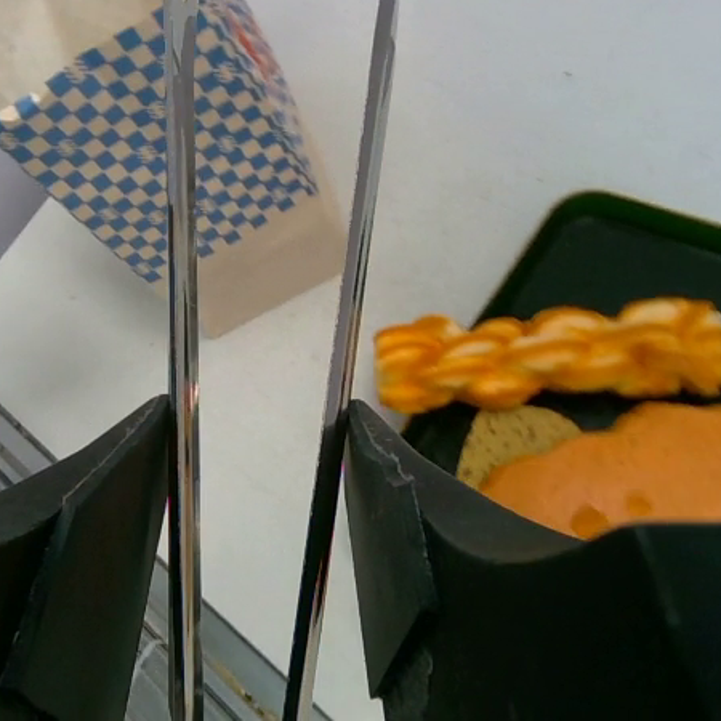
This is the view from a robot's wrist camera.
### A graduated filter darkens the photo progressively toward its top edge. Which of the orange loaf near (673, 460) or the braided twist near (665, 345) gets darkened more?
The braided twist.

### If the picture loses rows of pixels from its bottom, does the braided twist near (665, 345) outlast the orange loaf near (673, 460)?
Yes.

